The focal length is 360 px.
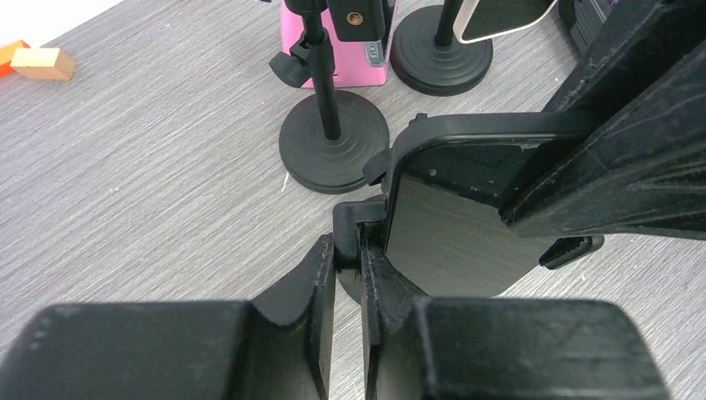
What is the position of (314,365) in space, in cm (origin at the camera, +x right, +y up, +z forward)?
(-0.8, -3.4, 7.3)

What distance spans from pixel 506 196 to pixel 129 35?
19.56 inches

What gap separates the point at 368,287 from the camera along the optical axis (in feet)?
0.307

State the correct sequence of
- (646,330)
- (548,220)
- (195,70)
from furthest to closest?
(195,70)
(646,330)
(548,220)

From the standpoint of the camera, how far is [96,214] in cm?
36.3

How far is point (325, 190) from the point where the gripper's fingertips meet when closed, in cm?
20.6

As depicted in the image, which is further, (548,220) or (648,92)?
(548,220)

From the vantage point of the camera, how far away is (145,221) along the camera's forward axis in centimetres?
35.8

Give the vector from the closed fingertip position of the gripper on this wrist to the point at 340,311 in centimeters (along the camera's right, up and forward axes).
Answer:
(-0.8, -8.1, 17.5)

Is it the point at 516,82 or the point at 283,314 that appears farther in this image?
the point at 516,82

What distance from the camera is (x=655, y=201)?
84mm

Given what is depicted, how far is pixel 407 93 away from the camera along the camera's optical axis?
39.1cm

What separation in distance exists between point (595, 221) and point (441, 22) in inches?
12.80

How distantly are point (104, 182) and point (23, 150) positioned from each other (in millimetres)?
107

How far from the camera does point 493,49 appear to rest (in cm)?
39.0

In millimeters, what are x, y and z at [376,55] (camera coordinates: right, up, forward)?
(14, 85, 209)

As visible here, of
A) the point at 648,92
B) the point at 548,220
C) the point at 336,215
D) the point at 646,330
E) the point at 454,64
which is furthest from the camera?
the point at 454,64

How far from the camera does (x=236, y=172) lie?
370 millimetres

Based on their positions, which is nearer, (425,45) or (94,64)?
(425,45)

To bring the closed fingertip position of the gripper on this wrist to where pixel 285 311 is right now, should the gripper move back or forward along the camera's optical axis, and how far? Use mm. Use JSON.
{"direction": "back", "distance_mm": 76}

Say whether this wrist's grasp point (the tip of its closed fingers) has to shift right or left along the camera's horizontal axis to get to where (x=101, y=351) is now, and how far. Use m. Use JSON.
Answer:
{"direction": "left", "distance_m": 0.019}

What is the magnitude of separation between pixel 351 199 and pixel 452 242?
233 mm

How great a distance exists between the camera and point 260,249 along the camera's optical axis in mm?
345

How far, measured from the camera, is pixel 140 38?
16.89 inches

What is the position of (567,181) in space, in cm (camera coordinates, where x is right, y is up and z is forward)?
(5.1, 0.5, 8.5)

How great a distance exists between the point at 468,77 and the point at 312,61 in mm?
206
